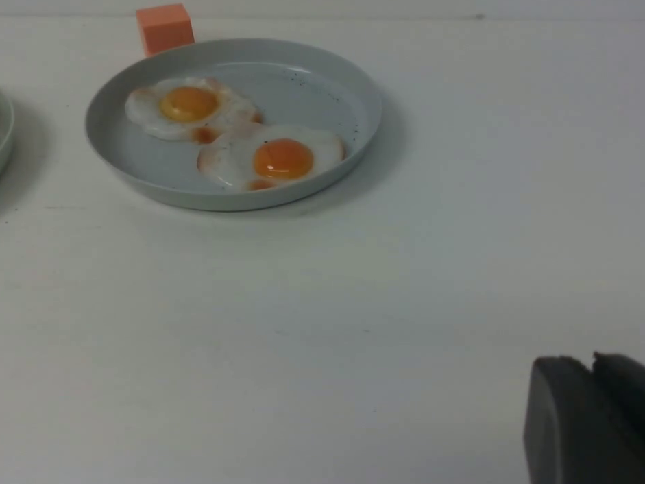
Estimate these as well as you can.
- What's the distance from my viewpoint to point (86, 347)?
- 29.0 cm.
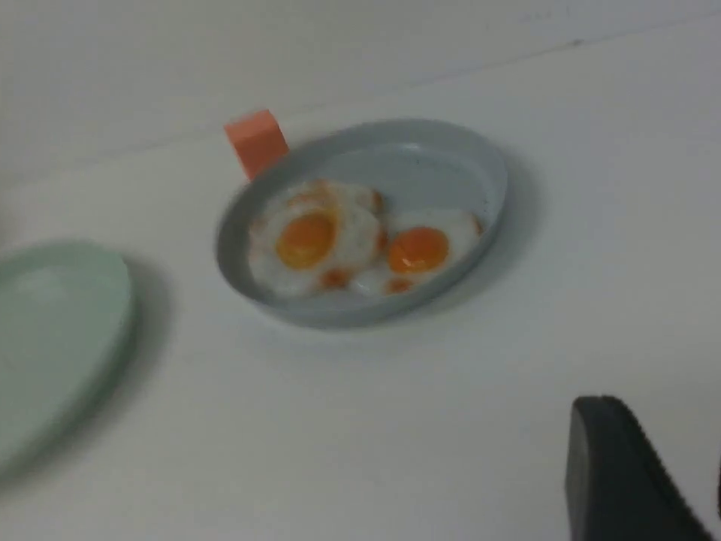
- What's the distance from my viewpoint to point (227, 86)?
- 57.7 cm.
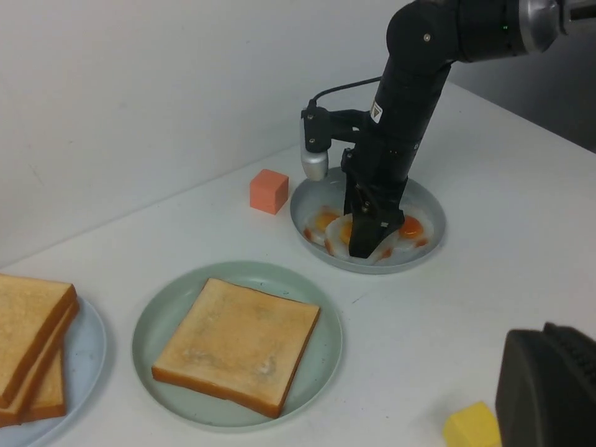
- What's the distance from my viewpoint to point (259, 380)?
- 47.8 cm.
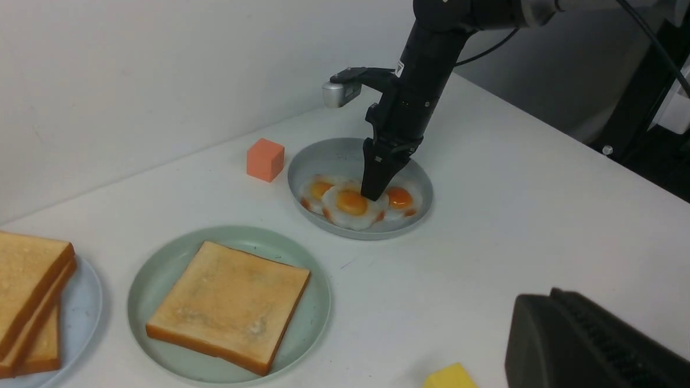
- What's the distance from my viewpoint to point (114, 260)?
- 54.2 cm.
